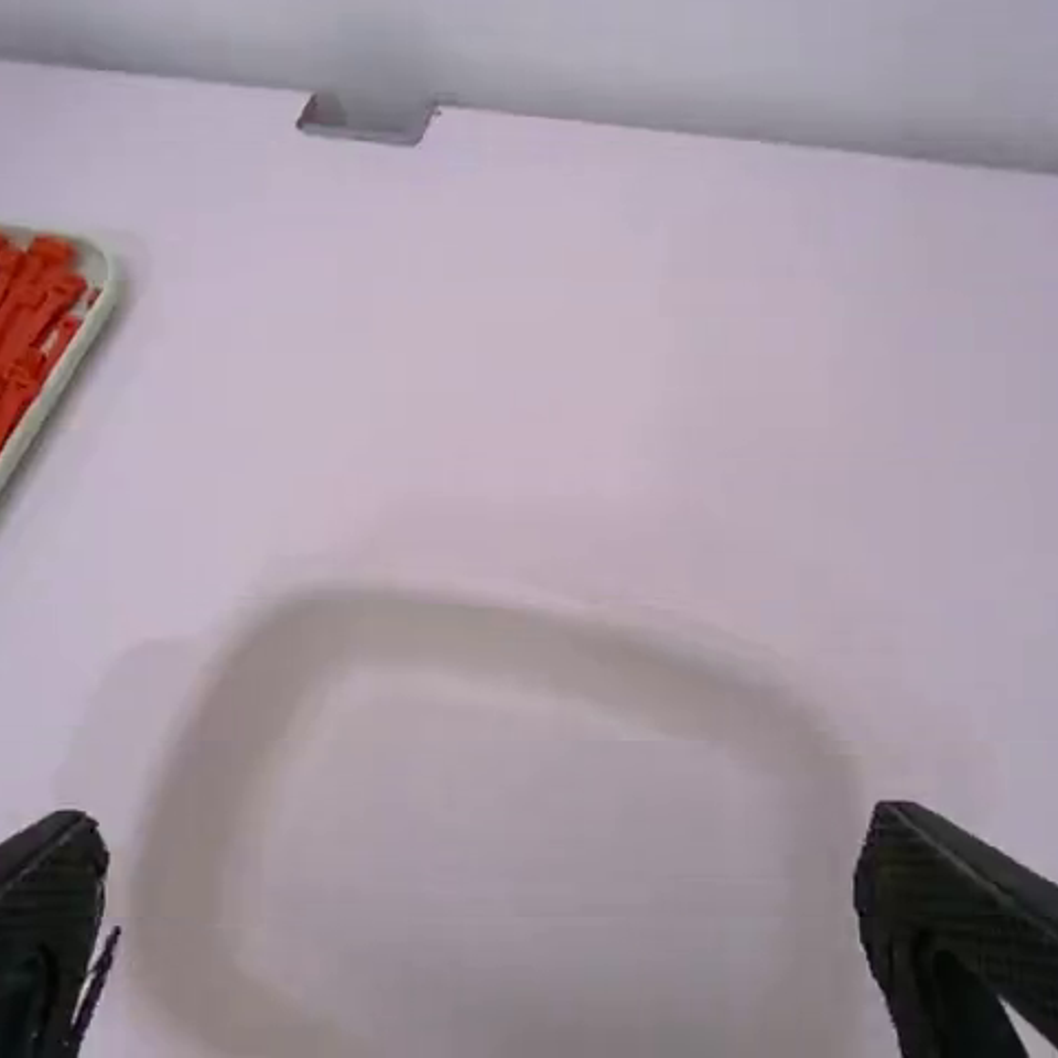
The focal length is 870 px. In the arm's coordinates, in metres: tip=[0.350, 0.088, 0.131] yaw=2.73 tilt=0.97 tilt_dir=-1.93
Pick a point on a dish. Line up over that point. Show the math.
Dish: pixel (501, 638)
Where the gripper would land: (535, 961)
Offset right in the picture ~ -0.008 m
Offset up in the picture ~ 0.087 m
Picture right, in the arm's axes = (cos(yaw), sin(yaw)) = (cos(2.73), sin(2.73)) = (-0.916, 0.400)
Picture up, in the arm's axes = (-sin(yaw), cos(yaw)) = (-0.400, -0.916)
Move = offset right * picture right + offset up * picture up = -0.008 * (-0.916, 0.400) + 0.087 * (-0.400, -0.916) = (-0.027, -0.083) m
Goal = tip + move = (0.350, 0.088) + (-0.027, -0.083) = (0.323, 0.005) m
Distance to move = sqrt((-0.027)**2 + (-0.083)**2) = 0.087 m
Lined up before the move (within 0.02 m)? 0.087 >= 0.02, so no
